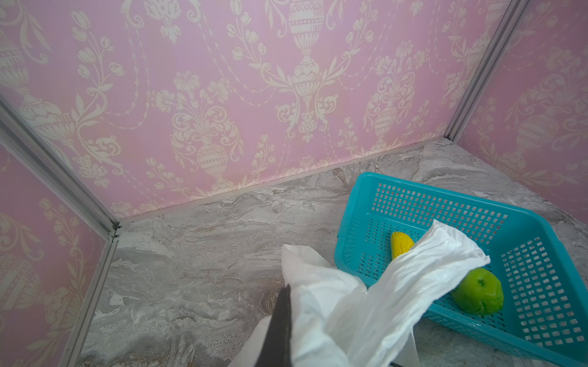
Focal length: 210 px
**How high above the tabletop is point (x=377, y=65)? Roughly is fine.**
Its height is 28 centimeters.

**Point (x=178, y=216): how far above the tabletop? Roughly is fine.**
It's 0 centimeters up.

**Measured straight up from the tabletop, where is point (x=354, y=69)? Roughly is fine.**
It's 28 centimeters up.

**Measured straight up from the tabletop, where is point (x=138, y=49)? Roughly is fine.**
Its height is 37 centimeters.

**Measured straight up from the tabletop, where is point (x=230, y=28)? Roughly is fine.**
It's 39 centimeters up.

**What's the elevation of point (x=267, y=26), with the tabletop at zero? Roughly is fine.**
Its height is 39 centimeters.

